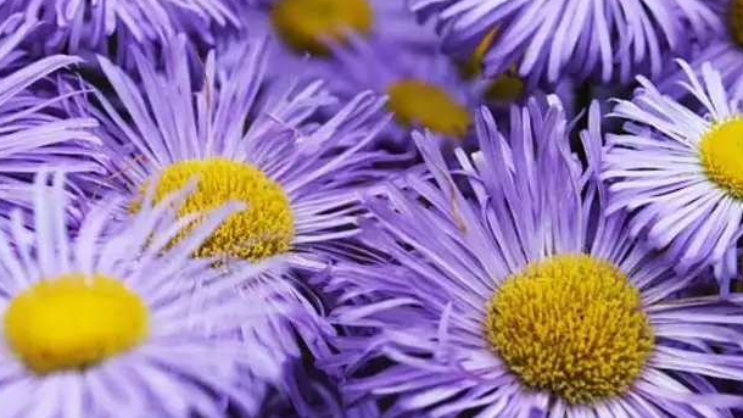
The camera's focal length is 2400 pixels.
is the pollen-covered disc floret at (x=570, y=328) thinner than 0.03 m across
Yes.

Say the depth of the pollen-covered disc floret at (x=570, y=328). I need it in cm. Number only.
23.1

